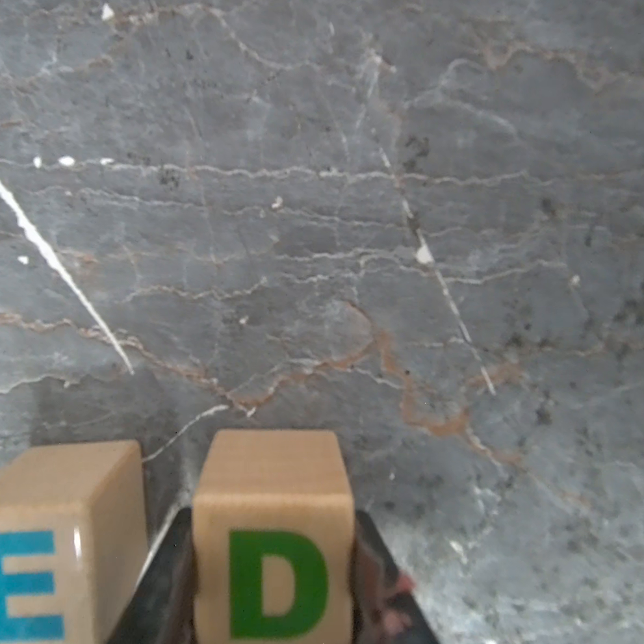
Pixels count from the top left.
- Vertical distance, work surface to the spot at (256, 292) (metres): 0.000
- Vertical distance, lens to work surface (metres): 0.104
